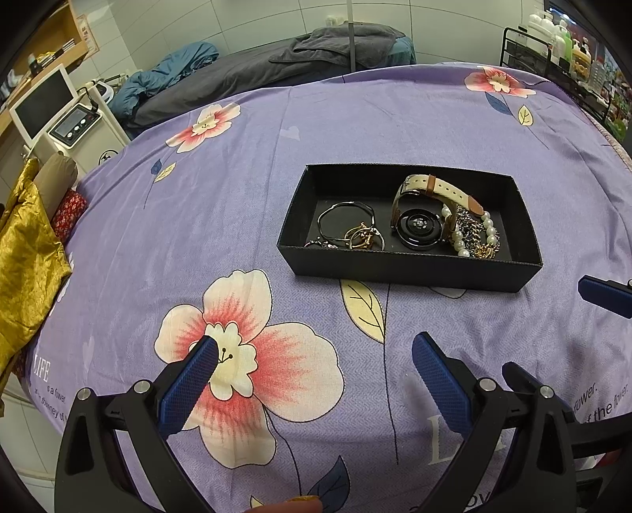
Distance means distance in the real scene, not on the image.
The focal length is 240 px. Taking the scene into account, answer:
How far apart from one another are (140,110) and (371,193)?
1.48 metres

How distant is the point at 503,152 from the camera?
216 millimetres

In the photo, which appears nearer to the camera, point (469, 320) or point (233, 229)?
point (469, 320)

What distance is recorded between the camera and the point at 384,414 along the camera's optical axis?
134 millimetres

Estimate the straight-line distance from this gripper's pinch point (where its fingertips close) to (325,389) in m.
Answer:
0.05

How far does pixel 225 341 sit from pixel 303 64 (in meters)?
0.77

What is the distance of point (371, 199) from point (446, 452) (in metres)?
0.23

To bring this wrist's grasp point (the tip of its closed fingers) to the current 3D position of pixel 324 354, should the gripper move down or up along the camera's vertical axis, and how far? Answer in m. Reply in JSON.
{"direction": "down", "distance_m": 0.029}

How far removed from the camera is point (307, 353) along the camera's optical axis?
16.6cm

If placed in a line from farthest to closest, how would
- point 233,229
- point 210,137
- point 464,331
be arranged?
point 210,137 → point 233,229 → point 464,331

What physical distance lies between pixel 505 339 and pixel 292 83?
835mm

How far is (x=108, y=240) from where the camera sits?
28.3cm

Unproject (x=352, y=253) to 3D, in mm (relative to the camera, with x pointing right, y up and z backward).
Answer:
(25, 8, -159)

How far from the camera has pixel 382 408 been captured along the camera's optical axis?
0.449 ft

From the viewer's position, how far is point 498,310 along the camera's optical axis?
144 millimetres

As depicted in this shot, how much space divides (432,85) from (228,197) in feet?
1.35

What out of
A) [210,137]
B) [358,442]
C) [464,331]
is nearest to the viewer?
[358,442]

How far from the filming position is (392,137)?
0.27 meters

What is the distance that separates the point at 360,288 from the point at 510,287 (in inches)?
4.93

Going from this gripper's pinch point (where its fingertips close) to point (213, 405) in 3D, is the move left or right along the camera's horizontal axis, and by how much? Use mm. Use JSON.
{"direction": "left", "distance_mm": 78}

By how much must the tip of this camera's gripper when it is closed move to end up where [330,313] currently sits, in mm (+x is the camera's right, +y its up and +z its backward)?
(11, -1, -51)

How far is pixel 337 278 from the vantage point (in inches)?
7.64

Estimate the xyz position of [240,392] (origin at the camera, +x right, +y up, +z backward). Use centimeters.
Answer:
(-5.5, -9.3, -15.5)

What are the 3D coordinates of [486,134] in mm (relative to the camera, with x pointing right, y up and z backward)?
(236, 182, -236)

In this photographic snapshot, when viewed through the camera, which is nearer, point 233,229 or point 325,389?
point 325,389

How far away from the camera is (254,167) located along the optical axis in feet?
0.95
